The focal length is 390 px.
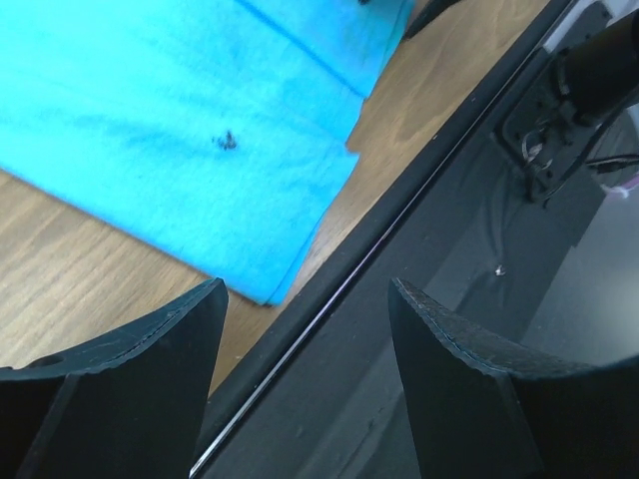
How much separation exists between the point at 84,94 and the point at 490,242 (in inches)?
10.42

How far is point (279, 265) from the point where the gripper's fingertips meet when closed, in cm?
6.8

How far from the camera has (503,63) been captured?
1.028 ft

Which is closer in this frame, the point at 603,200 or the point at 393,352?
the point at 393,352

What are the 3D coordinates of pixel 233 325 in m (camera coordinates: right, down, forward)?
(-0.047, 0.043, 0.207)

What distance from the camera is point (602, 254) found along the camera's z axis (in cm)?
32.3

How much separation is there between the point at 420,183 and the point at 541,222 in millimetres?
111

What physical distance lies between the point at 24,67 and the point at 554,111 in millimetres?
352

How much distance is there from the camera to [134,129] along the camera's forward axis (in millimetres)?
196

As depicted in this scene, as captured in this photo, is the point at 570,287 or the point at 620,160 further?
the point at 620,160

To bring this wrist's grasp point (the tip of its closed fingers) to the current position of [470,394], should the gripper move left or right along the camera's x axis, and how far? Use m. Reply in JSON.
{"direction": "right", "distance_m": 0.033}

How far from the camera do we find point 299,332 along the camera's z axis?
0.22m

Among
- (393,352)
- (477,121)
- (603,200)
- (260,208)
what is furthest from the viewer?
(603,200)

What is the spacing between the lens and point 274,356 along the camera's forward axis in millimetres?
214

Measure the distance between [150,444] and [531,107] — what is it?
33.6cm

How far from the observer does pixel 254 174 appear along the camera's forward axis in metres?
0.22

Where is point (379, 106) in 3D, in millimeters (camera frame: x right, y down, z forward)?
(38, -93, 260)

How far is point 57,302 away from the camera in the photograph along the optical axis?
178 millimetres

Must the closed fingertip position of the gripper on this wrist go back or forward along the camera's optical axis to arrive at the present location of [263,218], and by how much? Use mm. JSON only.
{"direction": "forward", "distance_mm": 66}

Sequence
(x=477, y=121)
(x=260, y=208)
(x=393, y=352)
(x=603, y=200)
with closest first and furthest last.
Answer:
1. (x=260, y=208)
2. (x=393, y=352)
3. (x=477, y=121)
4. (x=603, y=200)

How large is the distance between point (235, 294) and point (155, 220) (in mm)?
56

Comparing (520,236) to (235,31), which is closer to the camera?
(235,31)

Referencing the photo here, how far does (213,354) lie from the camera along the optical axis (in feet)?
0.44

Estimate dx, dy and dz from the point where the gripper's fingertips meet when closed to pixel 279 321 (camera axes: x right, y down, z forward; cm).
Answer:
(-1.8, 2.6, 6.8)

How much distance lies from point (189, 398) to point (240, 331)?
9.9 centimetres

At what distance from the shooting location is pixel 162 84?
20.5 centimetres

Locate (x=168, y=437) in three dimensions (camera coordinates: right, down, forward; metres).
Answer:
(-0.038, 0.047, 0.095)
